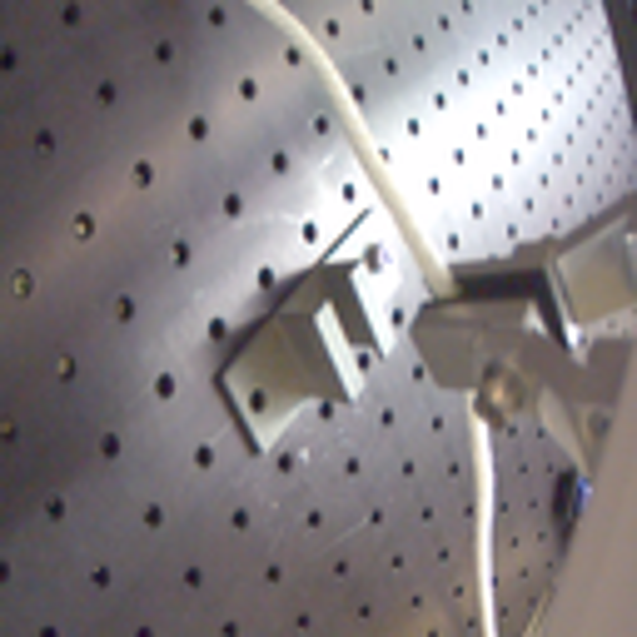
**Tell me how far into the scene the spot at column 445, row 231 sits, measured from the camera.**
About 25.1 centimetres.

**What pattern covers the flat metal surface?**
A regular grid of small holes

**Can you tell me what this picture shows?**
A bent metal bracket sits on a perforated metal board, with a pale cable and part of a metal mechanism nearby.

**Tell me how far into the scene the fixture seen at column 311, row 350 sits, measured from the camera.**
About 18.6 centimetres.

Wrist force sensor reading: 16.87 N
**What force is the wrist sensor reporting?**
16.87 N

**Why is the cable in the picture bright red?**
The cable isn't red; it is white or cream coloured.

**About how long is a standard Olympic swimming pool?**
An Olympic swimming pool is 50 metres long.

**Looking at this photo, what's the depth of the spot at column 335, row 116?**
About 20.9 centimetres.

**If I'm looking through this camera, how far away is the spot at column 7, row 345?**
About 14.1 centimetres.

